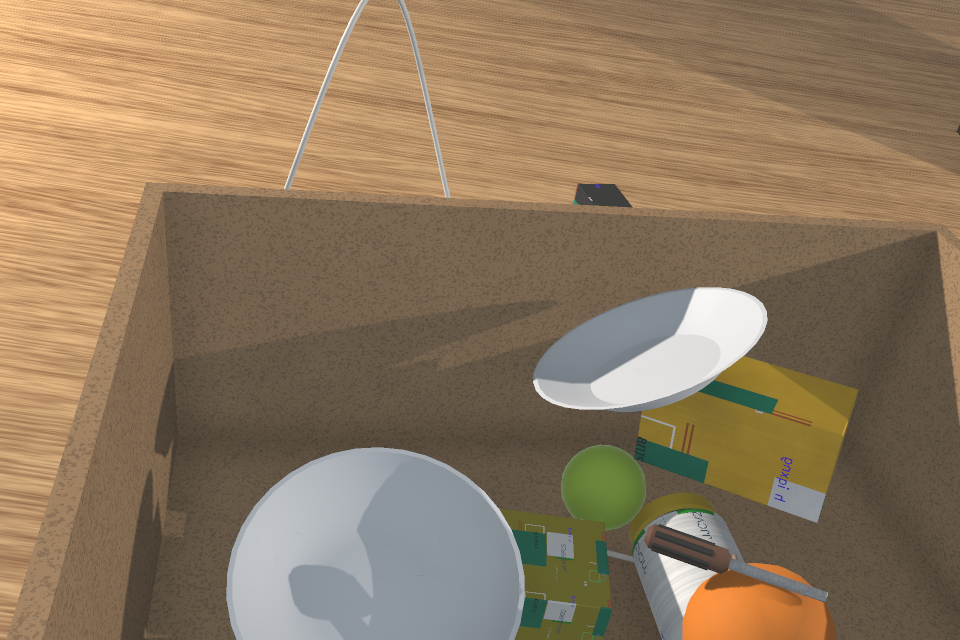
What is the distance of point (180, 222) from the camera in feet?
2.052

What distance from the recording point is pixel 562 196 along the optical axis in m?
1.187

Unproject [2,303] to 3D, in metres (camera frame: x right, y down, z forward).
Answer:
(-0.435, -0.015, 0.848)

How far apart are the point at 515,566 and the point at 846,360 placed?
1.323ft

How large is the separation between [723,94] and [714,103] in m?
0.058

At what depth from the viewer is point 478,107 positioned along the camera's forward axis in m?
1.398

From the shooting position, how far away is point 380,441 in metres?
0.761

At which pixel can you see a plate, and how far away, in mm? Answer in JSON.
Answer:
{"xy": [650, 350], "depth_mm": 656}

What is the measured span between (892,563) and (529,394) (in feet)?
1.021

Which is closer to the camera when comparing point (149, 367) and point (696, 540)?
point (696, 540)

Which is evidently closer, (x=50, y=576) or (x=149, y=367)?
(x=50, y=576)

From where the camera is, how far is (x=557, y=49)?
168.0cm

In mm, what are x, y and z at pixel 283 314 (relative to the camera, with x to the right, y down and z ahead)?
(-143, -4, 680)

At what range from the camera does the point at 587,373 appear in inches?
25.78

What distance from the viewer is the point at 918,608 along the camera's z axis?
69.1 cm

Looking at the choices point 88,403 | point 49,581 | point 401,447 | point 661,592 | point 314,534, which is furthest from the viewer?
point 401,447

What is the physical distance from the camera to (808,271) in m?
0.730

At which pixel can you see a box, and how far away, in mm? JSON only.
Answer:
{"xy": [754, 435], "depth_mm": 611}

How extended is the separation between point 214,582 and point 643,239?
38.6cm
